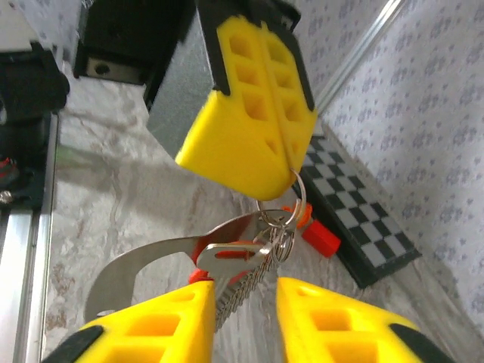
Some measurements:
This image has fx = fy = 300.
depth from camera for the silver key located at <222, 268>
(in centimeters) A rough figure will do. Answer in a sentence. Relative to the camera, the silver key located at <222, 268> sits at a depth of 13 cm.
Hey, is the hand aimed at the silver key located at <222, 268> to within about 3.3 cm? Yes
